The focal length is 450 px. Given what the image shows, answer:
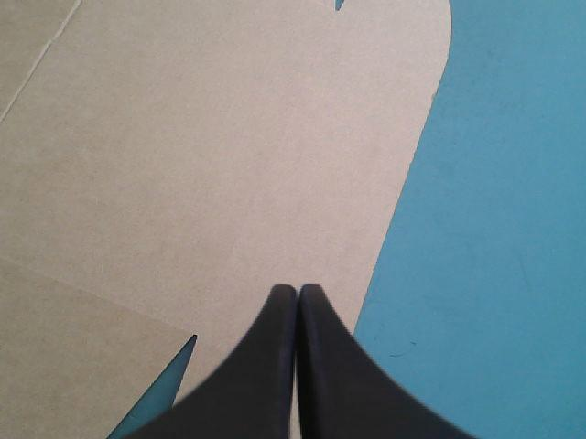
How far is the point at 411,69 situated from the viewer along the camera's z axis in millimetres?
370

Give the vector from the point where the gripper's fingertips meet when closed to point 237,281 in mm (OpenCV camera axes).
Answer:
(-39, 26, 193)

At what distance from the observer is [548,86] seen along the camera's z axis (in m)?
0.38

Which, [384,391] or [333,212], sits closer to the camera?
[384,391]

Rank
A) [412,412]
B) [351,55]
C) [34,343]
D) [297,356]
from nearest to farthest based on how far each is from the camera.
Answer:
1. [412,412]
2. [297,356]
3. [34,343]
4. [351,55]

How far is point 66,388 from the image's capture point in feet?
0.94

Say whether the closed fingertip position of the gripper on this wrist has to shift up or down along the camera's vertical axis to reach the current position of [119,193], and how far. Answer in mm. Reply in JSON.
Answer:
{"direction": "up", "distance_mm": 36}

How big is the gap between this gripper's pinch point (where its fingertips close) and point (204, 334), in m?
0.20

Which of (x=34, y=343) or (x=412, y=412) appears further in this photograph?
(x=34, y=343)

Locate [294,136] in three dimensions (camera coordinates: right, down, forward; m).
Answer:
(0.002, -0.047, 0.344)

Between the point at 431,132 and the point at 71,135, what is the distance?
10.60 inches

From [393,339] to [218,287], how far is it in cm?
12.9

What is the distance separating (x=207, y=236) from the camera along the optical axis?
0.32 meters

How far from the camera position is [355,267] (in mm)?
328

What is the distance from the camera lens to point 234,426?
0.06m

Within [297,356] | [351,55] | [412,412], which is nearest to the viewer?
[412,412]

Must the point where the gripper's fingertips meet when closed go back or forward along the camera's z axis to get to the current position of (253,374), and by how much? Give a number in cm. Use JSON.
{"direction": "back", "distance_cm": 4.5}

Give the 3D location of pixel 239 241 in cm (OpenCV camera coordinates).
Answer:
(-3.7, 3.1, 32.1)

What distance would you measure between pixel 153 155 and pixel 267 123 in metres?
0.09

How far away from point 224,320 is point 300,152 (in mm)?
134

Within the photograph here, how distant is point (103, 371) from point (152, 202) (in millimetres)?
114

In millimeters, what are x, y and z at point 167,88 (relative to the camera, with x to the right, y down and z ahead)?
(-93, -82, 340)

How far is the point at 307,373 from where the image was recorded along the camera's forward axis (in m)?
0.09

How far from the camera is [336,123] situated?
13.81 inches

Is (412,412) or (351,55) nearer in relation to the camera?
(412,412)

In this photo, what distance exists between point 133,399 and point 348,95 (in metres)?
0.26

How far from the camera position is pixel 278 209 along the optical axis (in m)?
0.33
